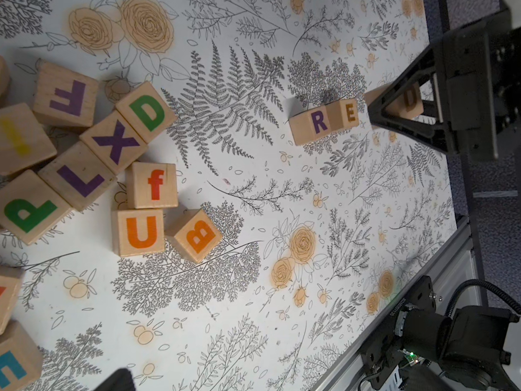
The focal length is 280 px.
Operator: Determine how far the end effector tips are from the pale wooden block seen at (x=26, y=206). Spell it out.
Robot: Six inches.
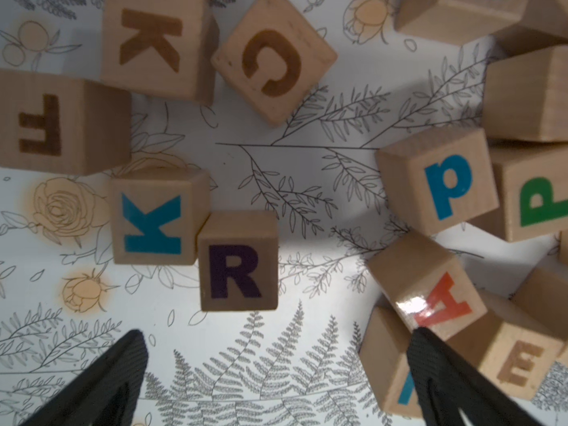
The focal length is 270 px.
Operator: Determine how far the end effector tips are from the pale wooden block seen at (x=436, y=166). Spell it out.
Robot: Three inches.
